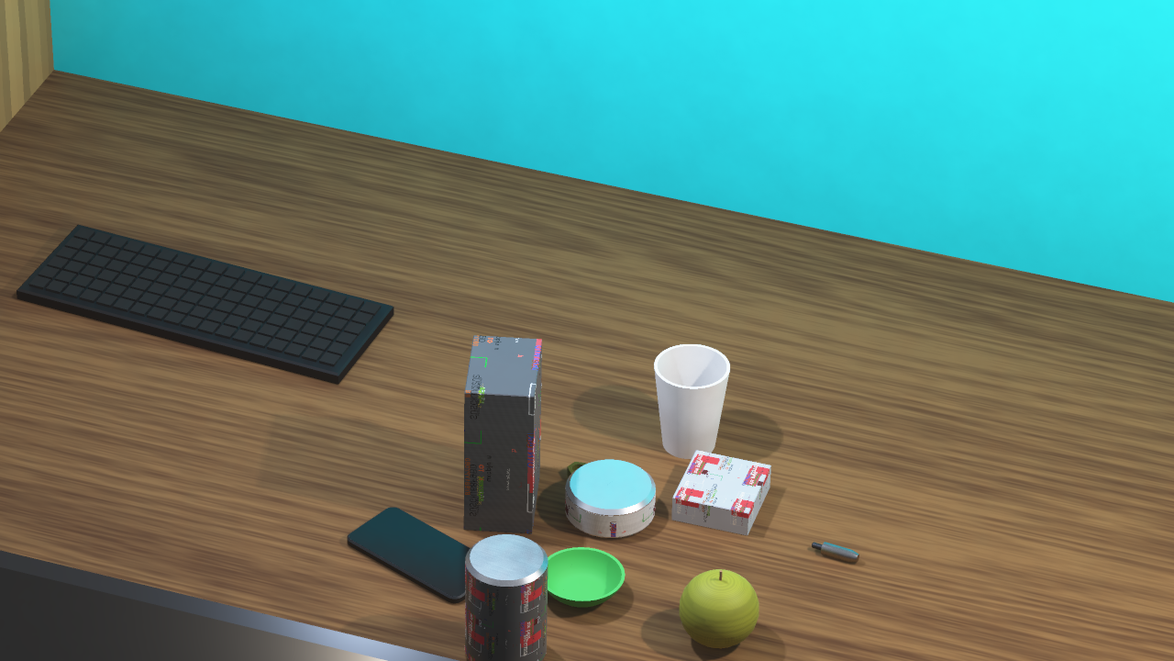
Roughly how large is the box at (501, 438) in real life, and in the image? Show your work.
Actual span ≈ 18.3 cm
Edges: (500, 530), (503, 337)
Span in the image = √((503 - 500)² + (530 - 337)²) = 193 px
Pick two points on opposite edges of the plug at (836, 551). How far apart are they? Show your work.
Actual span ≈ 4.6 cm
Edges: (811, 544), (857, 558)
Span in the image = √((857 - 811)² + (558 - 544)²) = 48 px
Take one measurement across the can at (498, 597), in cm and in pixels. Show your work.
Actual span ≈ 7.3 cm
Edges: (465, 597), (547, 597)
Span in the image = 547 - 465 = 82 px
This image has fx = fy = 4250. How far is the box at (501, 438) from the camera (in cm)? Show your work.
Distance from the camera = focal length × actual span / span in the image = 4250 × 18.3 / 193 = 403.0 cm
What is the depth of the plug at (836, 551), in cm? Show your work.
Distance from the camera = focal length × actual span / span in the image = 4250 × 4.6 / 48 = 407.3 cm
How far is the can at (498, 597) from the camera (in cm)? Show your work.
Distance from the camera = focal length × actual span / span in the image = 4250 × 7.3 / 82 = 378.4 cm
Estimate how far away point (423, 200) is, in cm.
445.1
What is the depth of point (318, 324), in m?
4.238
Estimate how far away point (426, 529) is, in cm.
398.5
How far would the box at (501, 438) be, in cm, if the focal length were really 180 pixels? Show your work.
Distance from the camera = focal length × actual span / span in the image = 180 × 18.3 / 193 = 17.1 cm
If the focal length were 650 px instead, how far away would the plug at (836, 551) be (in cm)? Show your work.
Distance from the camera = focal length × actual span / span in the image = 650 × 4.6 / 48 = 62.3 cm
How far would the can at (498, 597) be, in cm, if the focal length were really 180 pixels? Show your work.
Distance from the camera = focal length × actual span / span in the image = 180 × 7.3 / 82 = 16.0 cm
